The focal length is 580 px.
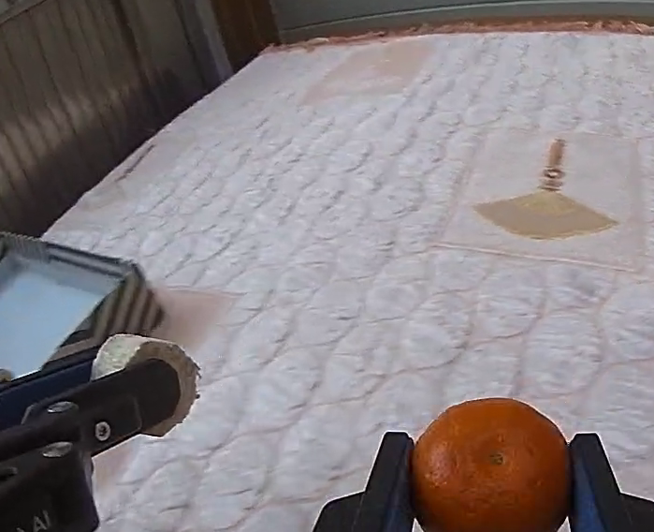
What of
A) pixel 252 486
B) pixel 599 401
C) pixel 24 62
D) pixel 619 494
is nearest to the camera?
pixel 619 494

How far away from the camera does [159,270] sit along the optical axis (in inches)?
14.09

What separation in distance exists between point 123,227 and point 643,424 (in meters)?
0.379

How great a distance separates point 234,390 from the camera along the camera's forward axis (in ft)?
0.831

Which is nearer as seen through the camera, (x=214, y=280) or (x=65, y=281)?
(x=214, y=280)

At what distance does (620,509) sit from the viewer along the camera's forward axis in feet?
0.259

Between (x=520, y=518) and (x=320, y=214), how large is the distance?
267 millimetres

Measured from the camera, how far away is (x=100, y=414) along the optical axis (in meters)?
0.142

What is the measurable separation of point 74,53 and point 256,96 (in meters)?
0.270

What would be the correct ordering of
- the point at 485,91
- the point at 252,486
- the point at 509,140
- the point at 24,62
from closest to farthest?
1. the point at 252,486
2. the point at 509,140
3. the point at 485,91
4. the point at 24,62

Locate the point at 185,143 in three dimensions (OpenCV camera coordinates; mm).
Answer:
(-138, -115, 532)

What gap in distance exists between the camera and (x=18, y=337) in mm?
355

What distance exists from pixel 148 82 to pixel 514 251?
632 millimetres

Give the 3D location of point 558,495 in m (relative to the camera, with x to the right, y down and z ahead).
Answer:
(0.042, 0.043, 0.095)

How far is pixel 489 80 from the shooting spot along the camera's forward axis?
17.53 inches

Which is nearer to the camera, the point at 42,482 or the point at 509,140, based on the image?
the point at 42,482

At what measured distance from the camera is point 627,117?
0.341 metres

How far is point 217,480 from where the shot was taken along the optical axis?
0.217 meters

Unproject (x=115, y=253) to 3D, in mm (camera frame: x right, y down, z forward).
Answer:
(-155, -11, 399)

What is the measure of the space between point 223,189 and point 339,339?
20.3 centimetres

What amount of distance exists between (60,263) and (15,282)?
0.288 ft

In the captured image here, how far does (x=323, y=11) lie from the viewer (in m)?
0.817

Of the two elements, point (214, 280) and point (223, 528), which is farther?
point (214, 280)
